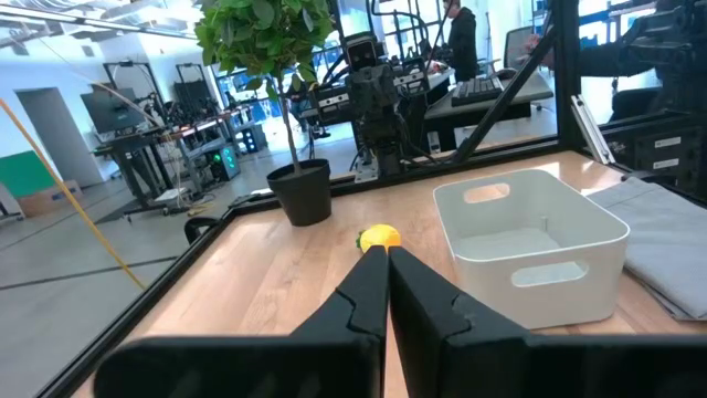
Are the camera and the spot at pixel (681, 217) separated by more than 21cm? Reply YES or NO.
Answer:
YES
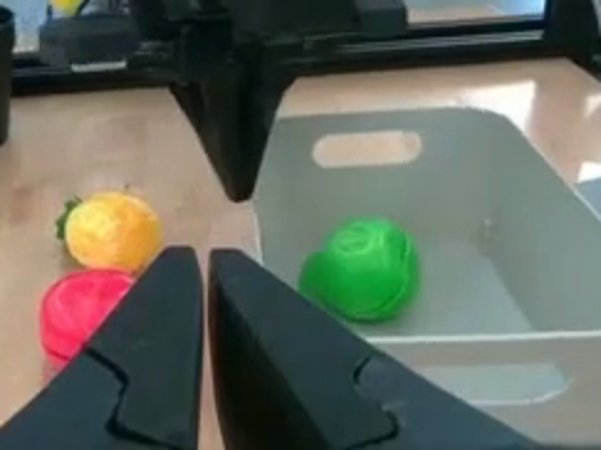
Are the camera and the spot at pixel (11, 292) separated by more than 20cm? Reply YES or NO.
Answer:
YES
